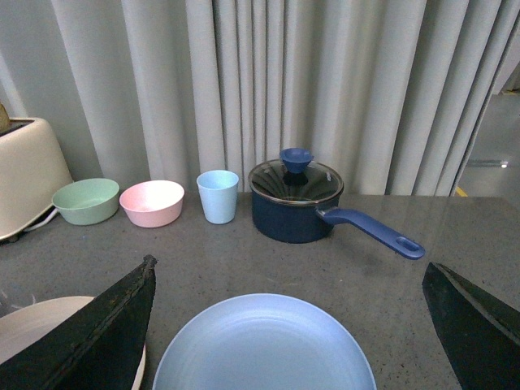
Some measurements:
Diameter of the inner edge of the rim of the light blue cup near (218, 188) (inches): 3.1 inches
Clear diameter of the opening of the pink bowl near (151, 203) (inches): 4.4 inches
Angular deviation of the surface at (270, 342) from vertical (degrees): 88°
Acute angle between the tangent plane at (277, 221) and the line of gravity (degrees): 5°
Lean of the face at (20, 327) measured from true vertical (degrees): 55°
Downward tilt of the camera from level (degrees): 29°
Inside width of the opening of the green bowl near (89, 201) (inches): 4.2 inches
